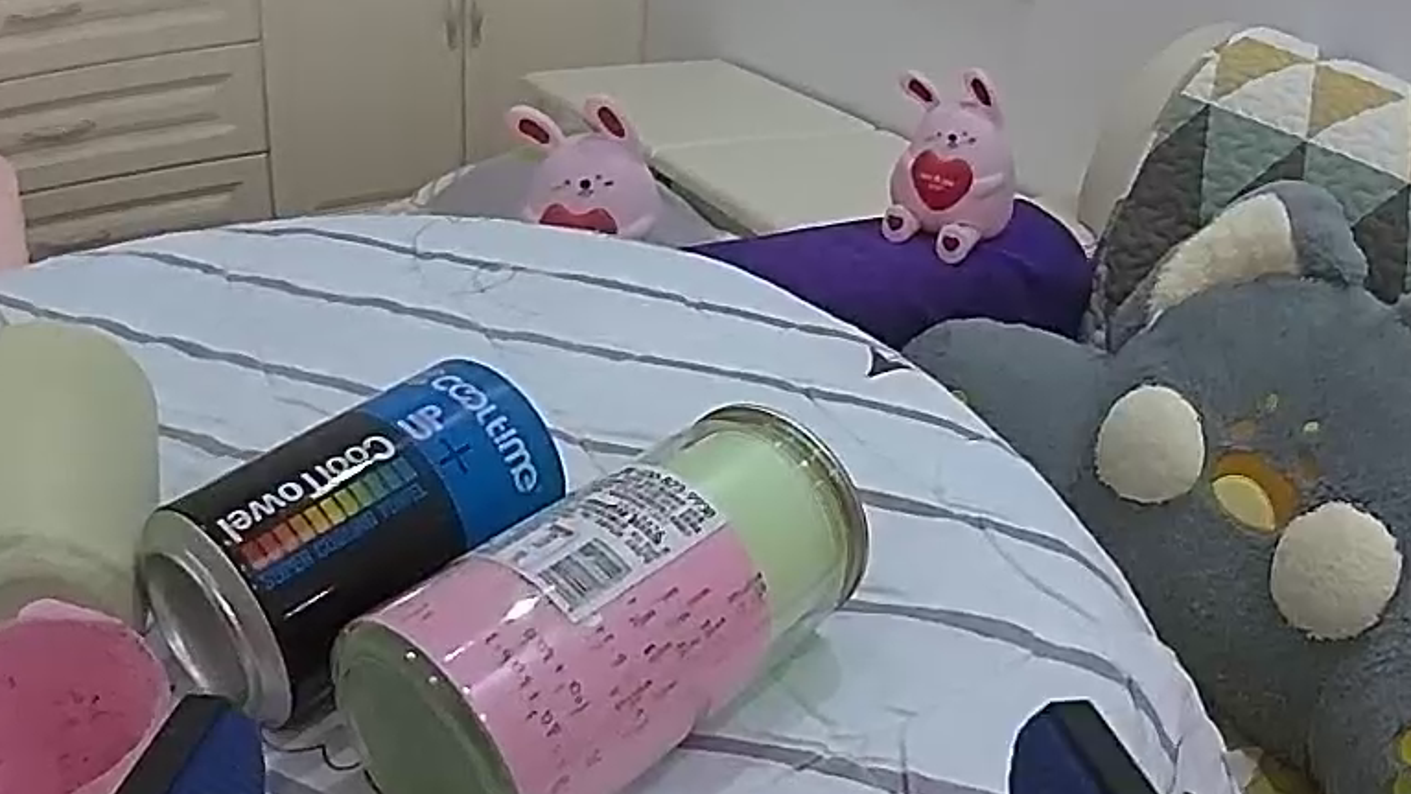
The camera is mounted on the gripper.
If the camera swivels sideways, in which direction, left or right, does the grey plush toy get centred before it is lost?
right
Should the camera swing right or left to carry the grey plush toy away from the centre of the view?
left
